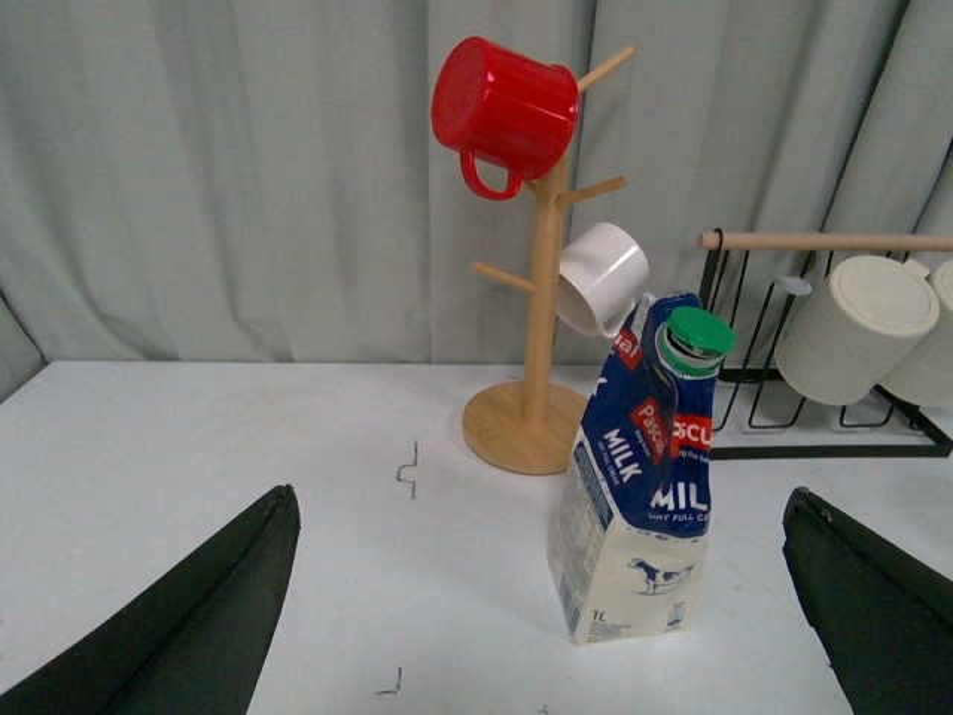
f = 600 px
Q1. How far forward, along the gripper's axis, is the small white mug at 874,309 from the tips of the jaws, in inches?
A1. 12.0

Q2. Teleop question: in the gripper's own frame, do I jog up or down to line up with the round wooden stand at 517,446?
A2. down

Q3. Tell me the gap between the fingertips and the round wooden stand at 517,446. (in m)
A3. 0.407

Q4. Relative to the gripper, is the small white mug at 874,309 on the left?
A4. No.

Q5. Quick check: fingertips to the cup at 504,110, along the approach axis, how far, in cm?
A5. 29.8

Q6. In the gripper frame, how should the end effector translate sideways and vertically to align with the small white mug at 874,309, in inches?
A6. 10.8 right / 4.1 down

